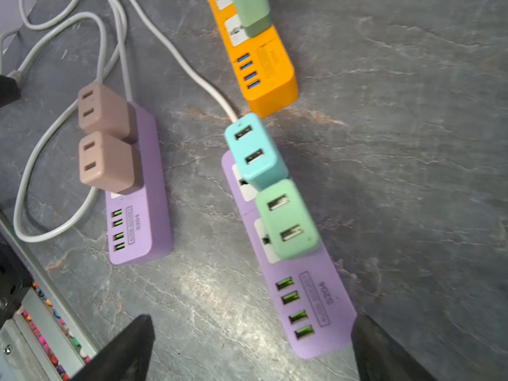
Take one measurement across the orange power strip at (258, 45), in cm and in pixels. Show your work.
Real span ≈ 4.9 cm
Endpoints: (229, 57), (279, 37)
Span in the image = √((279 − 229)² + (57 − 37)²) = 54 px
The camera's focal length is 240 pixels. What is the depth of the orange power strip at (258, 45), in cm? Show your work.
Distance from the camera = focal length × real span ÷ span in the image = 240 × 4.9 ÷ 54 = 21.8 cm
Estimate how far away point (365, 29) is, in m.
0.225
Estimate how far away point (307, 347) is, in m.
0.156
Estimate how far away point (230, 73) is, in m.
0.263
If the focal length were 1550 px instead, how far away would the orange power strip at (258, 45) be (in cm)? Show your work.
Distance from the camera = focal length × real span ÷ span in the image = 1550 × 4.9 ÷ 54 = 140.6 cm
